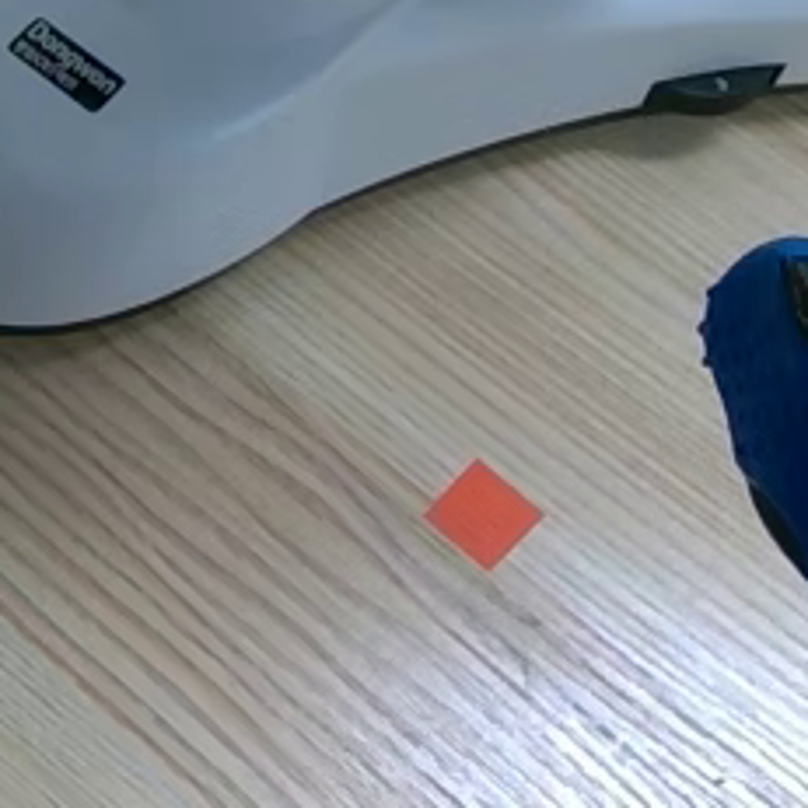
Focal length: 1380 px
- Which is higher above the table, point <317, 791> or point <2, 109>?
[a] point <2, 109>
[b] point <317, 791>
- a
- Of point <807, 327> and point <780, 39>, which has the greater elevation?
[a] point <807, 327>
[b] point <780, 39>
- a
